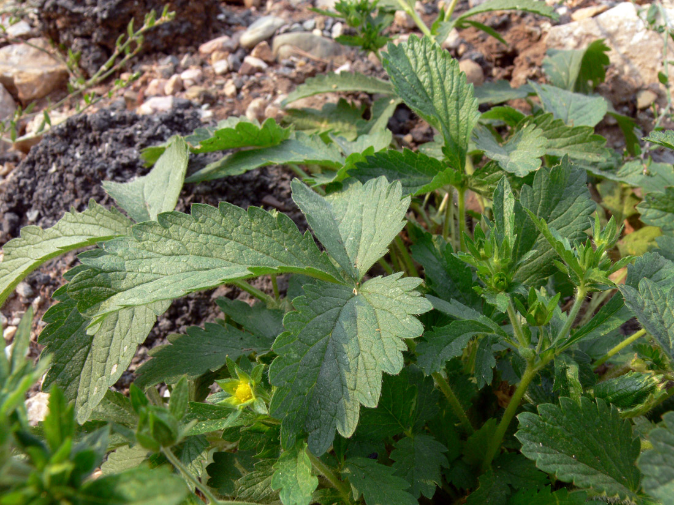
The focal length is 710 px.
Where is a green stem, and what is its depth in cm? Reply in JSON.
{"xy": [453, 402], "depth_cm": 17.2}
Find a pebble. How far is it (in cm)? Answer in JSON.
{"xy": [261, 30], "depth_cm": 32.2}
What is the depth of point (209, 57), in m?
0.317
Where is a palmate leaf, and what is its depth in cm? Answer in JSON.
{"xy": [193, 256], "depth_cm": 16.1}
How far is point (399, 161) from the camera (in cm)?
19.4
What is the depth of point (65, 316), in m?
0.176
